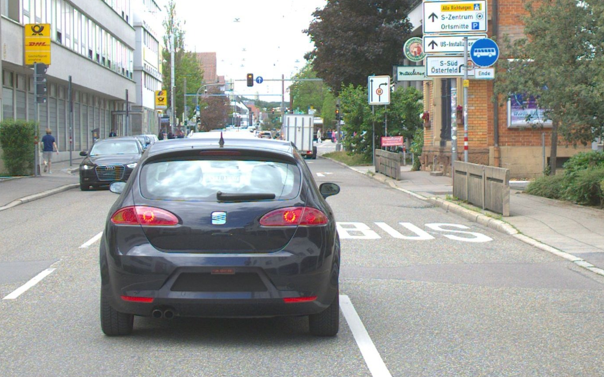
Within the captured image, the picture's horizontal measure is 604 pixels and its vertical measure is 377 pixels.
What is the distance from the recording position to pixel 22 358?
395 inches

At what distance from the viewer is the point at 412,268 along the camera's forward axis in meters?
16.9

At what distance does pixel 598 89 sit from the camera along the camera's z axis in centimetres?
2498

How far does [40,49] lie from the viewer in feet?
195

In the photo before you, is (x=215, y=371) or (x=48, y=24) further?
(x=48, y=24)

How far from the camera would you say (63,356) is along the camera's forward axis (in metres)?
10.2

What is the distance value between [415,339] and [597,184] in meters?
16.1

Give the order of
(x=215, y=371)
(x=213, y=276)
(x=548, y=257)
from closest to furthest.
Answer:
(x=215, y=371) < (x=213, y=276) < (x=548, y=257)

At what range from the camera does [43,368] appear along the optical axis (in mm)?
9571

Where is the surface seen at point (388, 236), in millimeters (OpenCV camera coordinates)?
(1235, 678, 21752)

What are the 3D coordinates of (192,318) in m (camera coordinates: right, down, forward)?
(-0.74, 0.86, 10.12)

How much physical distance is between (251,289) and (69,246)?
33.6 feet

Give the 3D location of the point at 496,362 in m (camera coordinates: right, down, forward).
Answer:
(1.31, 1.16, 10.19)

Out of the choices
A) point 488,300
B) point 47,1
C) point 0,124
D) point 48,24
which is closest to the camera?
point 488,300

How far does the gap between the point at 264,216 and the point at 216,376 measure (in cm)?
140

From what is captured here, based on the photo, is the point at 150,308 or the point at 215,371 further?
the point at 150,308

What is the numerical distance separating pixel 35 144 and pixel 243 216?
129 ft

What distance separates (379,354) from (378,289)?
4.25m

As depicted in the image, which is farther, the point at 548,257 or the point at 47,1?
the point at 47,1

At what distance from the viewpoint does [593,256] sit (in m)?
18.6

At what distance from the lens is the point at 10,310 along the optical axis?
42.2ft

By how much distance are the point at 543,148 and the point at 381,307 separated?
2911 cm

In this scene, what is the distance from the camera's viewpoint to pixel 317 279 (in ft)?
33.4
